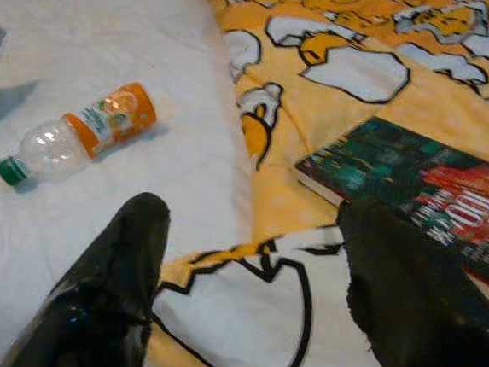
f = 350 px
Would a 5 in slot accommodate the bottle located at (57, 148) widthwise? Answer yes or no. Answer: Yes.
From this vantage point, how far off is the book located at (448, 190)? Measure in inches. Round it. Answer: 11 in.
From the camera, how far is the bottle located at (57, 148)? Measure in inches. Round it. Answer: 15 in.
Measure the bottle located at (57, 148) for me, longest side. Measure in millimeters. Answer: 176 mm.
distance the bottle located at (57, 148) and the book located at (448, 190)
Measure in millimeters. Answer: 384 mm.
